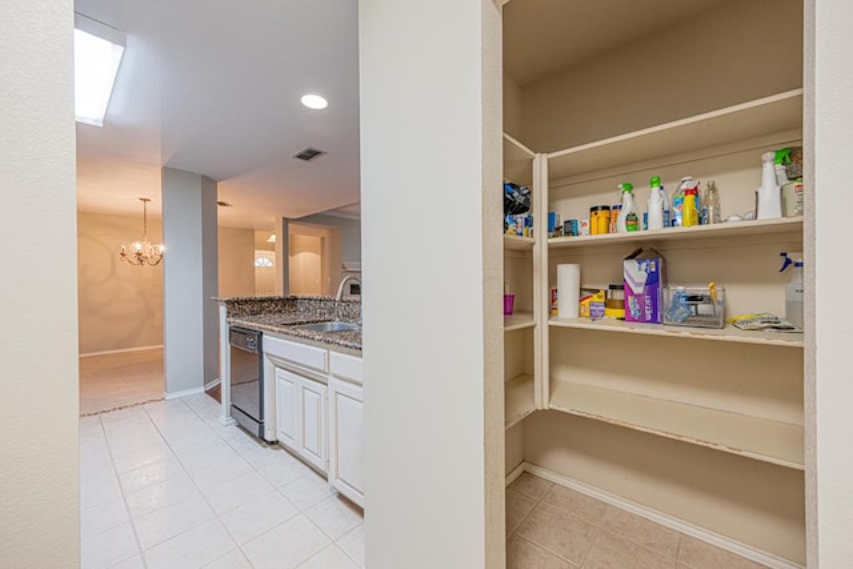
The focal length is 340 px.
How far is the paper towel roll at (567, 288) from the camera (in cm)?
168.5
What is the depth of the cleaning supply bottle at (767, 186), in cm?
117.0
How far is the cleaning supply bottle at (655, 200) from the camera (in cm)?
140.7
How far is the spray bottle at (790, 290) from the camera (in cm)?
122.7
